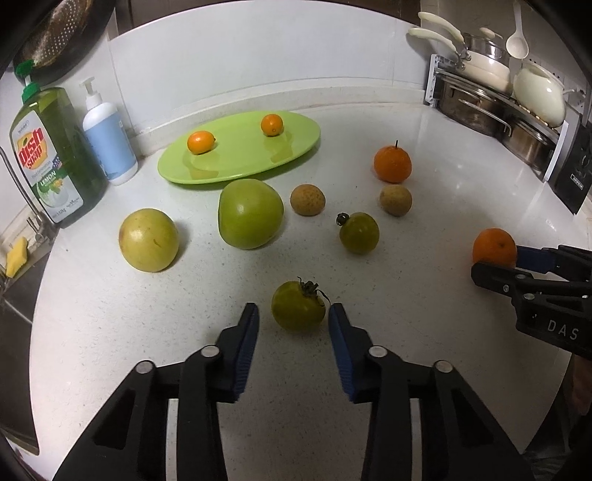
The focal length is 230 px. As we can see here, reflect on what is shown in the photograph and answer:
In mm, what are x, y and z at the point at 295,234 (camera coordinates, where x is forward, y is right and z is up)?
(178, 1, 13)

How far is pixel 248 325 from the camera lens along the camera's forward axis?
0.097 meters

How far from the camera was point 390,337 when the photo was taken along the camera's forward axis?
0.401 feet

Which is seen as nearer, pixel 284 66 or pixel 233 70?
pixel 233 70

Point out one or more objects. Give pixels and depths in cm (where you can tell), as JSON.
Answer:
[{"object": "green plate", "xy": [296, 148], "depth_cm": 24.1}, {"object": "big green fruit", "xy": [250, 213], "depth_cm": 14.1}, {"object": "pot rack", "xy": [496, 104]}, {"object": "counter", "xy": [426, 237], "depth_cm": 16.9}, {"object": "small green tomato", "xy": [294, 309], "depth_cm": 11.4}]

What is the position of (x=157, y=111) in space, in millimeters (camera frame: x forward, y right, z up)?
(291, -239, 245)

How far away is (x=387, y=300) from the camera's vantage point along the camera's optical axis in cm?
13.7

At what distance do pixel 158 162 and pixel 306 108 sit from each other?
30.6 cm

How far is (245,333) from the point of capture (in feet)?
0.296

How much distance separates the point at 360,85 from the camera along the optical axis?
0.397 meters

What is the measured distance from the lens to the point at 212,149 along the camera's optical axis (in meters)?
0.283

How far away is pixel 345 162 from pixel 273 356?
0.220m

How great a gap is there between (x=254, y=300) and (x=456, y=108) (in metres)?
0.631

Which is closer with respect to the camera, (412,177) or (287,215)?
(287,215)

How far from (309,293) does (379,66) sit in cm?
56.2

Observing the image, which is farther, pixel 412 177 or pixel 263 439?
pixel 412 177

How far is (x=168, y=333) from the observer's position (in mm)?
130

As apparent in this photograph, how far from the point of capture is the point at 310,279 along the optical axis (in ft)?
0.500
